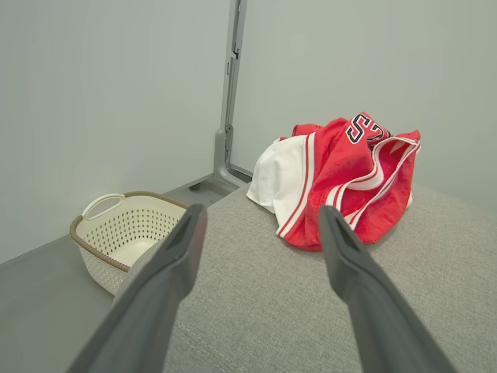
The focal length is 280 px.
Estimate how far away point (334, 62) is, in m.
0.812
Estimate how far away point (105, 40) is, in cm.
57.0
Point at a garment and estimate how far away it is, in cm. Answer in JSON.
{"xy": [339, 166], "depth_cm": 30.8}
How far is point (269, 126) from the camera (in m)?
1.004
